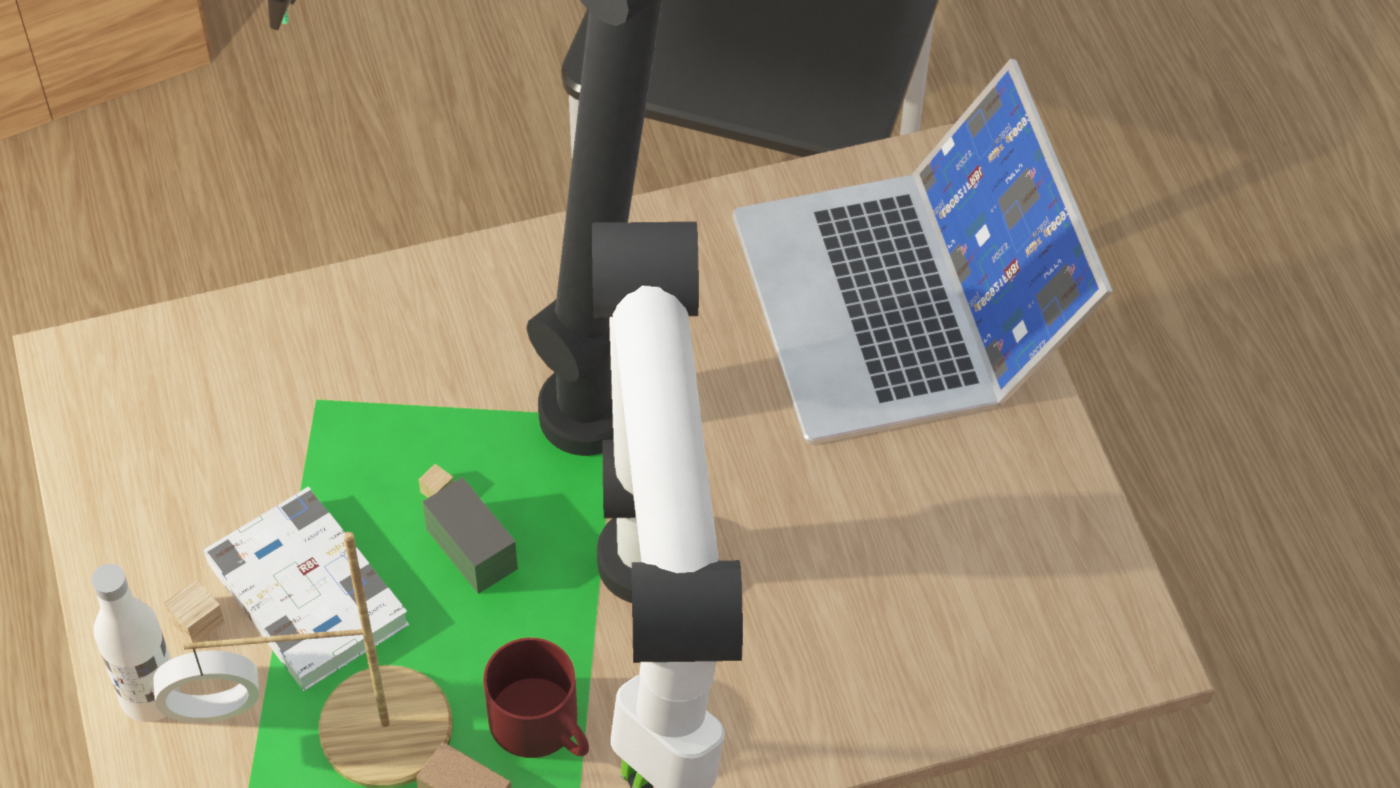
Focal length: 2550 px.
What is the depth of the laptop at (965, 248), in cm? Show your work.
Actual size ~ 35.8 cm
Edge pixels: (769, 330), (1075, 203)
Apparent size = sqrt((1075 - 769)**2 + (330 - 203)**2) = 331 px
Distance from the camera = focal length * actual size / apparent size = 2550 * 35.8 / 331 = 275.8 cm
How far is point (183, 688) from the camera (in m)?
2.520
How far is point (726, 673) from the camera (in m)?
2.537
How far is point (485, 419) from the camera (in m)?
2.701
